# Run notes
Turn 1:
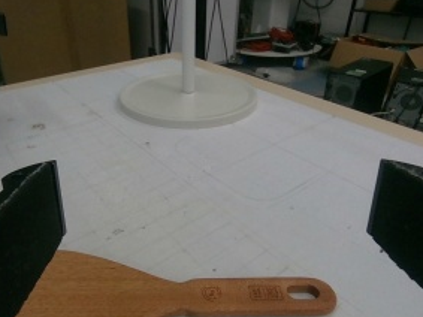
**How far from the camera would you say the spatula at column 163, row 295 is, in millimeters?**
199

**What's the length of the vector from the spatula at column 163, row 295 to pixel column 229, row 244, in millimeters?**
67

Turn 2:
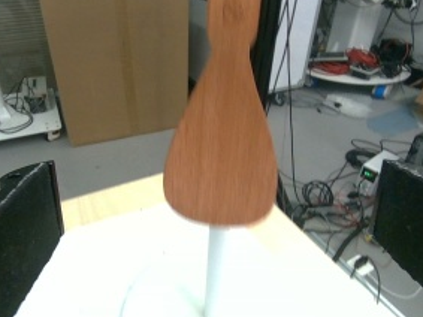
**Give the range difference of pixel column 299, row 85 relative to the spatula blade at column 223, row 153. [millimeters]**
2402

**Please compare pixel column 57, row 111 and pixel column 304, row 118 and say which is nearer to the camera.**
pixel column 57, row 111

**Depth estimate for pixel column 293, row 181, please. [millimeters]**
1660

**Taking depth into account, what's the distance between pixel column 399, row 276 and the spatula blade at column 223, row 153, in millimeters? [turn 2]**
1421

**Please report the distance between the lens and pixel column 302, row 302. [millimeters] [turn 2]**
408

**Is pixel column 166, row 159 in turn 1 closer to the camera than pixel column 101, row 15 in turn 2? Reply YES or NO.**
YES

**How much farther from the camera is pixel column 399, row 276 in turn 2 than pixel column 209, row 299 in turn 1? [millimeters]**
1148

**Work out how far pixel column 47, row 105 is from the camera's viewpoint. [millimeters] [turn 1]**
469

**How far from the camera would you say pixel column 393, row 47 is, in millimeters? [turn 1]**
2489

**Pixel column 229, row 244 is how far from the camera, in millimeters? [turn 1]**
246

